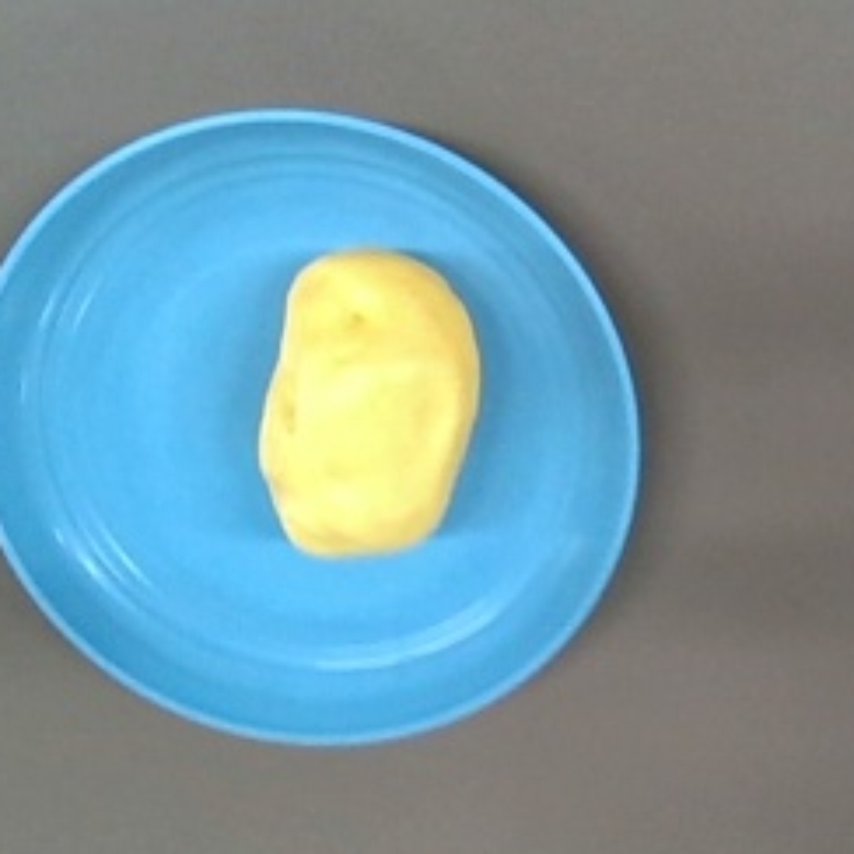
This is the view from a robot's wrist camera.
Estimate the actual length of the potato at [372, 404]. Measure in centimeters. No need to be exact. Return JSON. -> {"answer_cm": 9}
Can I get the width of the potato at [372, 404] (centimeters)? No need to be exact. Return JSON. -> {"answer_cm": 6}
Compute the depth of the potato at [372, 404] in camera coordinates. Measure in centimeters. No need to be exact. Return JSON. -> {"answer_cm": 37}
